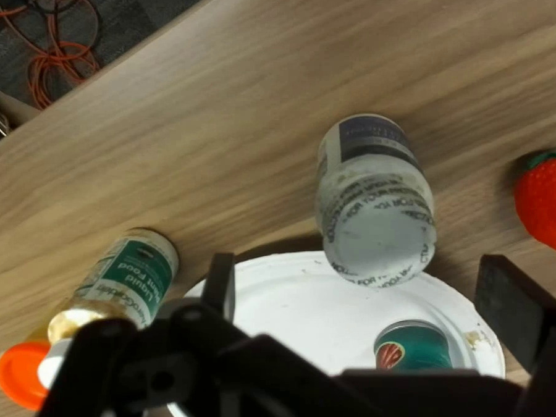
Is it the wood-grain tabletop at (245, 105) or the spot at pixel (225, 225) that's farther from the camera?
The spot at pixel (225, 225) sits farther back.
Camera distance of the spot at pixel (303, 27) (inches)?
Its depth is about 8.2 in.
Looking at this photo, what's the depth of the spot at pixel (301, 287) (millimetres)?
Approximately 276 mm.
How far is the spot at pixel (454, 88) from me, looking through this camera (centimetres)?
The depth is 21.4 cm.
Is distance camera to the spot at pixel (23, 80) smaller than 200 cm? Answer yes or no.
Yes
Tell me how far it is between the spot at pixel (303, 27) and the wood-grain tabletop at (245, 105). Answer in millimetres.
About 46 mm apart.
